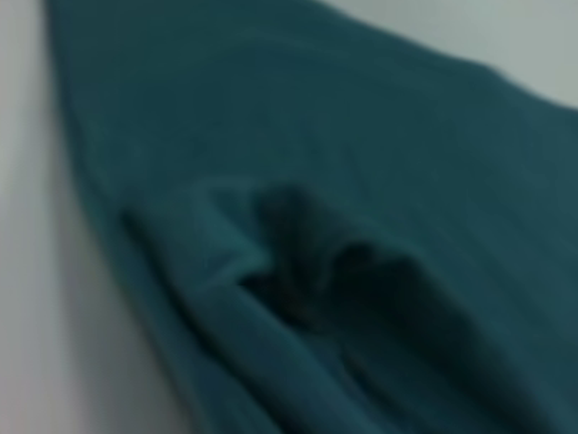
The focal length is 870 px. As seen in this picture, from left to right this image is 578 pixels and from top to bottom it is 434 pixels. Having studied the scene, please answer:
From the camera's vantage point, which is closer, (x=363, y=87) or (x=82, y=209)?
(x=82, y=209)

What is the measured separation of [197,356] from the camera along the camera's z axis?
27.0 centimetres

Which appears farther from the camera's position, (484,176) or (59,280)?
(484,176)

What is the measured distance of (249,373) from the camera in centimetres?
27.8

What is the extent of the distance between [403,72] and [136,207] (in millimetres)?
269

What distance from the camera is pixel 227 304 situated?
0.949 feet

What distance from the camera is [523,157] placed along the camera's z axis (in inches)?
20.79

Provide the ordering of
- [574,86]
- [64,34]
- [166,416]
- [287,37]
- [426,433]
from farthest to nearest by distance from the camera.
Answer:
[574,86] → [287,37] → [64,34] → [426,433] → [166,416]

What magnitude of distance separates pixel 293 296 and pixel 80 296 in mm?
83

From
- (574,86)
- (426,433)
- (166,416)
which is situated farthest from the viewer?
(574,86)

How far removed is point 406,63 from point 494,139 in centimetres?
7.1

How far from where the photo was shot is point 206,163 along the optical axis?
34.9cm

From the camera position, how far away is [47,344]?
0.817ft

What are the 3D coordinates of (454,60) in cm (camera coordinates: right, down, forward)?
(11.1, -10.5, 58.2)

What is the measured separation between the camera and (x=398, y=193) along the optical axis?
1.371 ft

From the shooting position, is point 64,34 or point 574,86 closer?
point 64,34

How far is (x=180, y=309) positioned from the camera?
0.284 m

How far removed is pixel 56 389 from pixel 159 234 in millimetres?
72

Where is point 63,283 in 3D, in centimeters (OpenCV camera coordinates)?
(-6.9, 2.0, 26.7)

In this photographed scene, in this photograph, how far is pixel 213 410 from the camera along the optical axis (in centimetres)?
25.8

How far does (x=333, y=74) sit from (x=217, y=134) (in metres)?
0.124

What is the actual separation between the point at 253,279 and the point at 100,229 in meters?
0.058

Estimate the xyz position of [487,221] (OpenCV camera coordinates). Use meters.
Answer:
(0.100, 0.002, 0.445)
